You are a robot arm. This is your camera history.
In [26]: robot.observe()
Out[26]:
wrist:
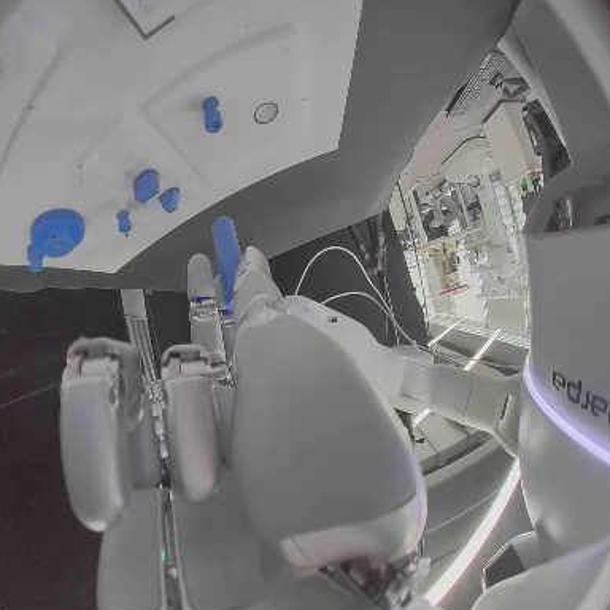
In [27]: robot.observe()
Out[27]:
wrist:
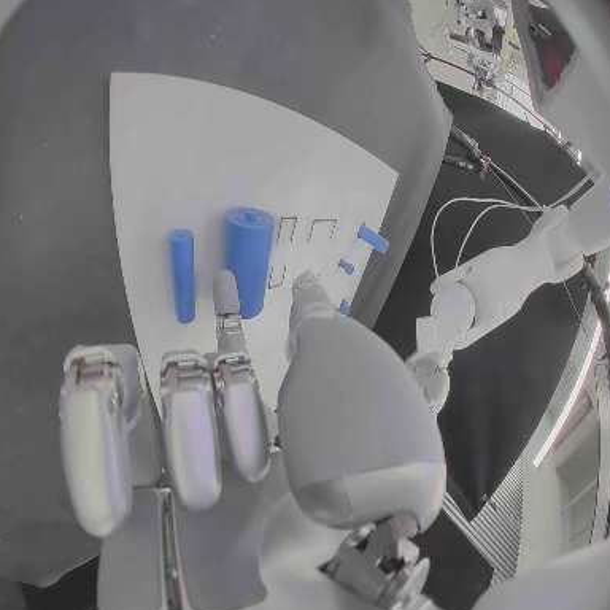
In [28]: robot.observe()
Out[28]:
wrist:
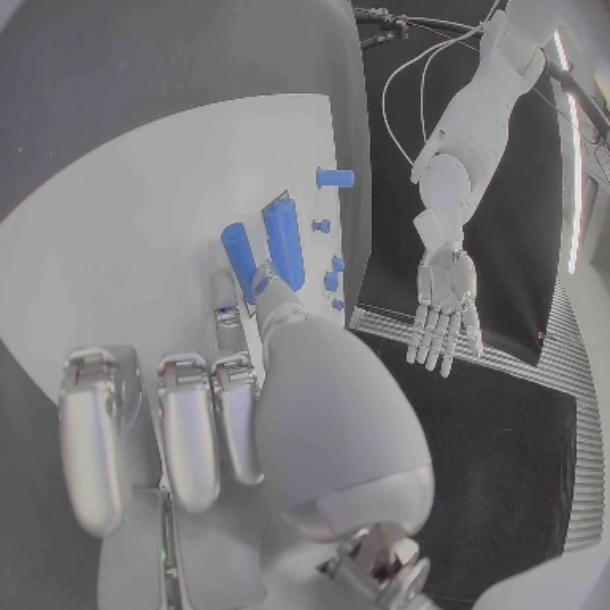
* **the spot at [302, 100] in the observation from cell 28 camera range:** 210 mm.
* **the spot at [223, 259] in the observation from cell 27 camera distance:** 151 mm.
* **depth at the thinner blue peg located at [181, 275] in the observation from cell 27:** 114 mm.
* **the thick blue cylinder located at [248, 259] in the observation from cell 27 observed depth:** 132 mm.
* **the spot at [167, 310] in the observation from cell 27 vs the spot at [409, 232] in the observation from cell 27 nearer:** The spot at [167, 310] in the observation from cell 27.
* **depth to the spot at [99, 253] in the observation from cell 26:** 211 mm.
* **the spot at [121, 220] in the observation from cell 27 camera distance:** 84 mm.
